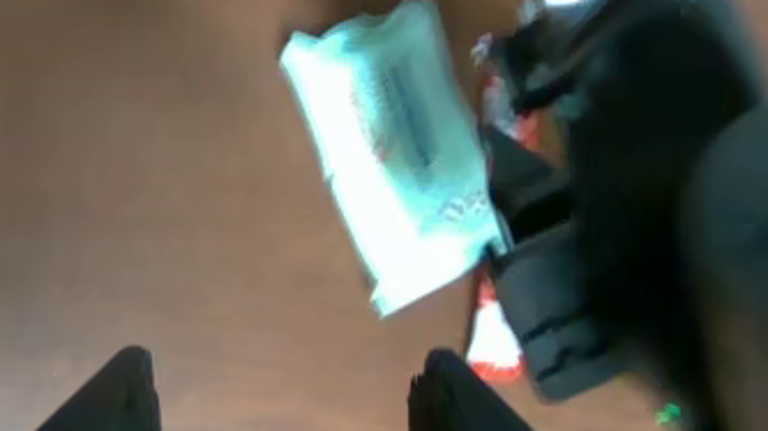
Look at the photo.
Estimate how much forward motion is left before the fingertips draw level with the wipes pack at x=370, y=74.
Around 10.2 in
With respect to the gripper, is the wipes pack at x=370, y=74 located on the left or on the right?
Right
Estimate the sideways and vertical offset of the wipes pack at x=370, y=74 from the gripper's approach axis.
Right 1.7 in; down 2.5 in
